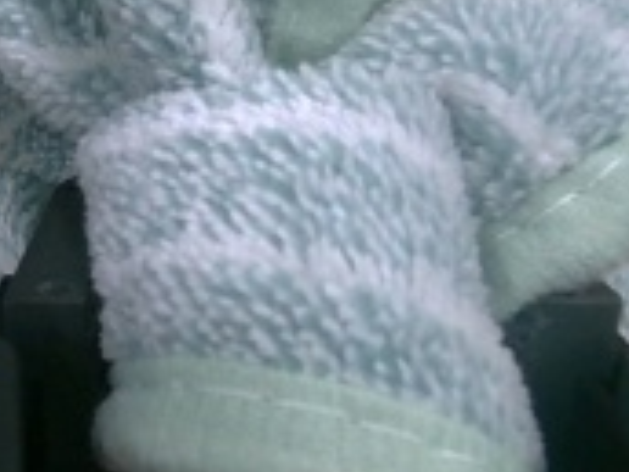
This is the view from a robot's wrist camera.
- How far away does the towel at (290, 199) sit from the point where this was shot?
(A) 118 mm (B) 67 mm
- B
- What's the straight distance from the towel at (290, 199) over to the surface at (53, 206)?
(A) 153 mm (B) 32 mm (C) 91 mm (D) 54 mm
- B
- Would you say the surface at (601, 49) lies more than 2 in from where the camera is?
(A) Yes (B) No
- A
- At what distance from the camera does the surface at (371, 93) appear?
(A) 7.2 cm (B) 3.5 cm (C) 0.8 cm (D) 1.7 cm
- A
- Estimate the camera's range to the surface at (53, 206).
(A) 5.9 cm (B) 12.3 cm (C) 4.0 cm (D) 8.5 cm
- D
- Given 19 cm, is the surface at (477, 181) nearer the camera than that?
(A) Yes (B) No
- A
